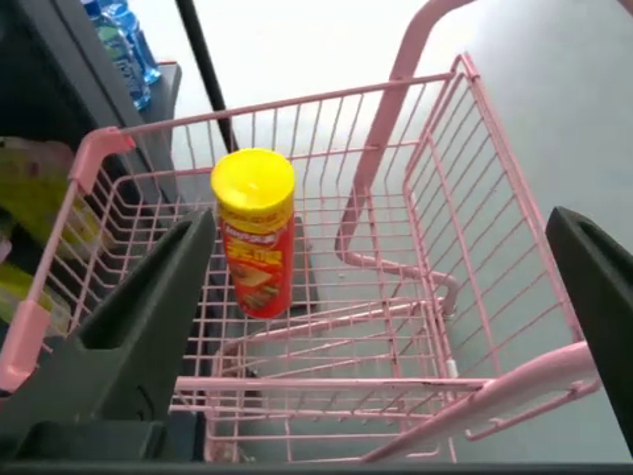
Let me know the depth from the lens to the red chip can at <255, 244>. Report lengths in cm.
38.5
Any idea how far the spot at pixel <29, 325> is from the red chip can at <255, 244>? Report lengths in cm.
19.8
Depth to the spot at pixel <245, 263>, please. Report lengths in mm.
422
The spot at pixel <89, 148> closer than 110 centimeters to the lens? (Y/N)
Y
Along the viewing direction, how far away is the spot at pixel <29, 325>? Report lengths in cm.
37.3
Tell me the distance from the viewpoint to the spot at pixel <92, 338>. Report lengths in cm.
8.3
